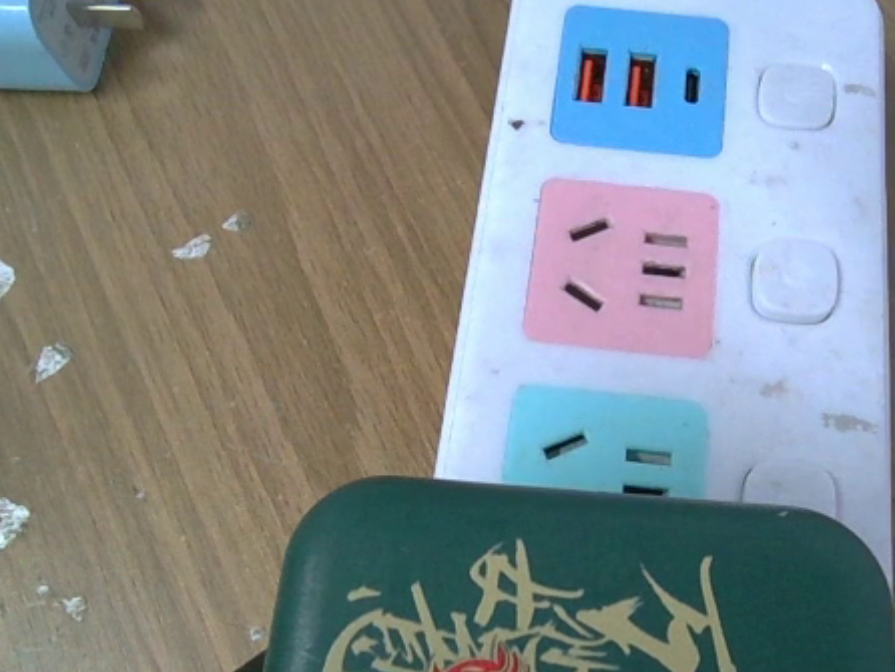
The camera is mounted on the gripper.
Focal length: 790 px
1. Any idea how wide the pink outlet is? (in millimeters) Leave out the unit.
33
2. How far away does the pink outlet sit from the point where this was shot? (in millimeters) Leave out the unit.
144
